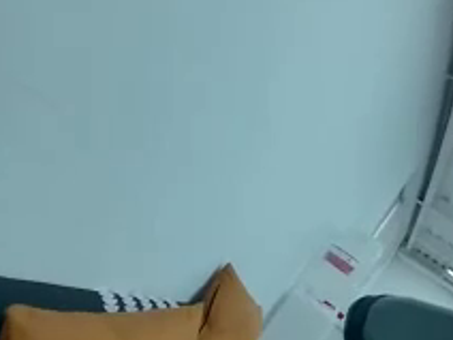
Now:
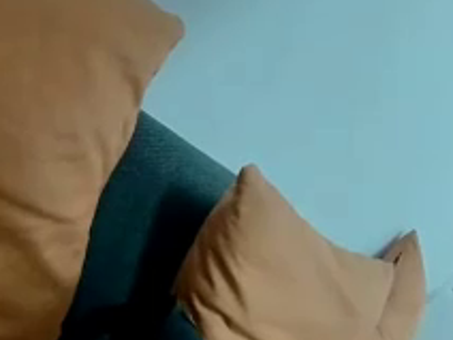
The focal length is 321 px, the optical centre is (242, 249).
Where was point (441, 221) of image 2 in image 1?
[264, 240]
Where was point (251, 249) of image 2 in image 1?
out of view
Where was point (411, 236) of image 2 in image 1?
[226, 269]
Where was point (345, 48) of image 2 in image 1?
[96, 164]
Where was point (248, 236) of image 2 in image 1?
out of view
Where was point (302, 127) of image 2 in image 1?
[78, 230]
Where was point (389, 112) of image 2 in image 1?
[163, 190]
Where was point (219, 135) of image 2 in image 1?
[6, 259]
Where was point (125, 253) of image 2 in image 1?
out of view
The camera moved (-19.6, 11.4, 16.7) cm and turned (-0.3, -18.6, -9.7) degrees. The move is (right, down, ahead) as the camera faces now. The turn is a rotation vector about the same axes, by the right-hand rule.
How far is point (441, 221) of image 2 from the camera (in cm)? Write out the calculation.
Same point in image 1: (264, 240)
Lens distortion: too large to triangulate
Depth ≈ 97.5 cm
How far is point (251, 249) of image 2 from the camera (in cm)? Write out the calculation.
Same point in image 1: out of view, so can't triangulate
Depth ≈ 31.5 cm
